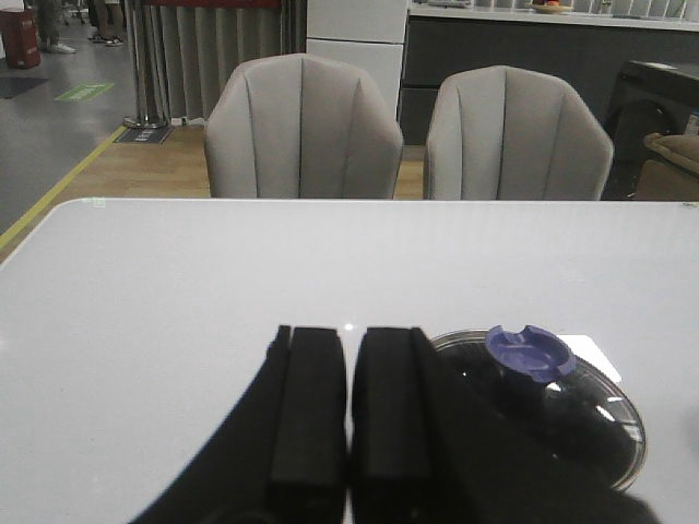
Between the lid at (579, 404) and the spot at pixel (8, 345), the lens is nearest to the lid at (579, 404).
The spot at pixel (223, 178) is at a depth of 1293 mm.
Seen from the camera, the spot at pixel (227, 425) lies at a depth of 82 mm.
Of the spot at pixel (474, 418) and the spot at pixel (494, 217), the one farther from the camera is the spot at pixel (494, 217).
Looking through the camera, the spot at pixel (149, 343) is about 568 mm away.
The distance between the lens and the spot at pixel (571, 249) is 820 mm.
